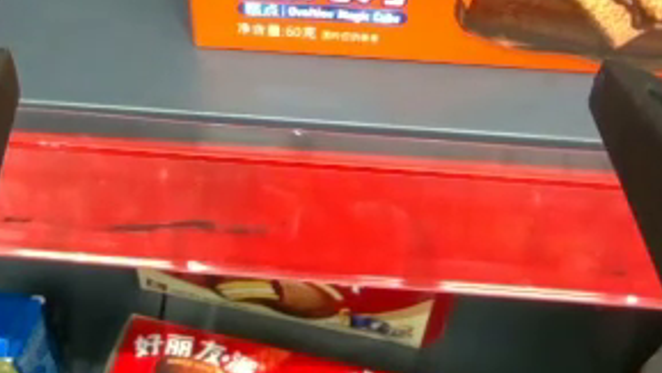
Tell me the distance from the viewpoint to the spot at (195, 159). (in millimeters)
210 mm
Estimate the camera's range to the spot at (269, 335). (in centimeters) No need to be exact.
62 cm
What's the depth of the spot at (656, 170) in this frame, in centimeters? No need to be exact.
11 cm
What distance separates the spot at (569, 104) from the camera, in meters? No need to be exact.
0.23 m
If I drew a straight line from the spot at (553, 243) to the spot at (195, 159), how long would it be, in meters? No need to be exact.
0.10 m
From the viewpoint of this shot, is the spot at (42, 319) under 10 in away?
no
